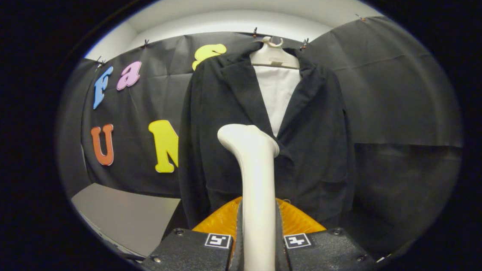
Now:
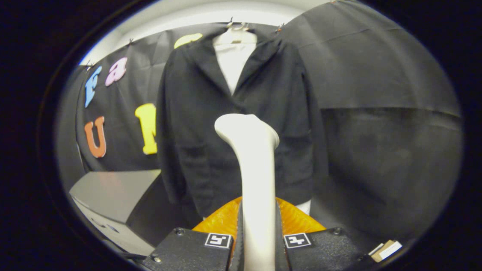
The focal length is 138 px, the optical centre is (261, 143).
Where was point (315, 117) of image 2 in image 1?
[351, 158]
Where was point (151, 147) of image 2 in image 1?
[164, 166]
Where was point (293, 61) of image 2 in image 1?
[336, 95]
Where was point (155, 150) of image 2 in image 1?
[169, 170]
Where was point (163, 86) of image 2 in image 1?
[188, 111]
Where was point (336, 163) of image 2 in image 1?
[356, 194]
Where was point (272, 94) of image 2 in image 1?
[317, 136]
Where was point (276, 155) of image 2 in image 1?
[315, 200]
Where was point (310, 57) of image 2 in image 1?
[341, 83]
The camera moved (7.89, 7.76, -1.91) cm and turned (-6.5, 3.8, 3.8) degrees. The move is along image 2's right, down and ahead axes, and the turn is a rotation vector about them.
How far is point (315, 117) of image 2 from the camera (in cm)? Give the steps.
In image 1: (351, 158)
Lens distortion: too large to triangulate
Estimated depth ≈ 34.8 cm
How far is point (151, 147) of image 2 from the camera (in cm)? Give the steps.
In image 1: (164, 166)
Lens distortion: too large to triangulate
Estimated depth ≈ 57.6 cm
